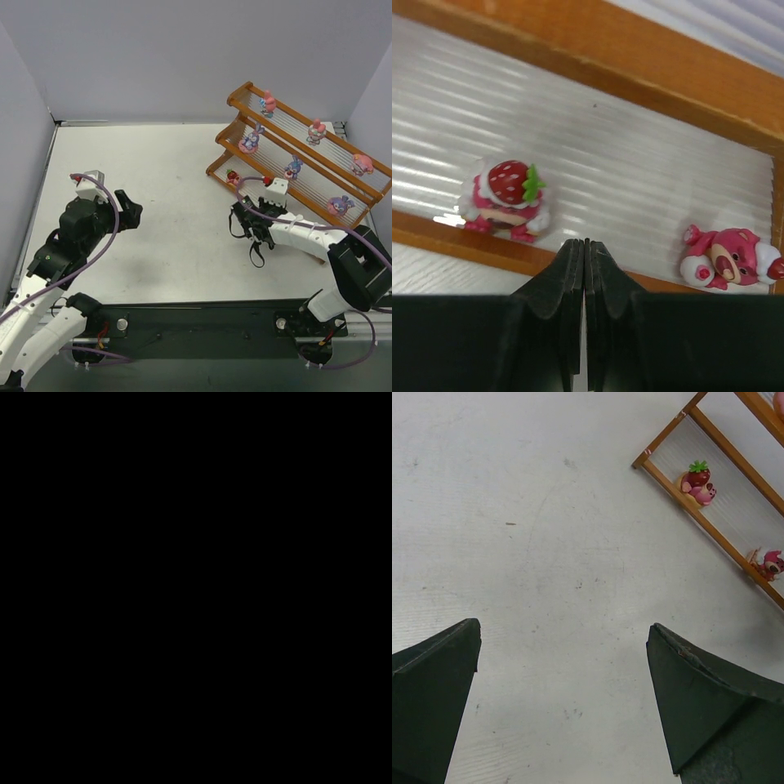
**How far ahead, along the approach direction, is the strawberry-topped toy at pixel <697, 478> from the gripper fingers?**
336 millimeters.

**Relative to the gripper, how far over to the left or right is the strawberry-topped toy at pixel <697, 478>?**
Right by 178 millimeters.

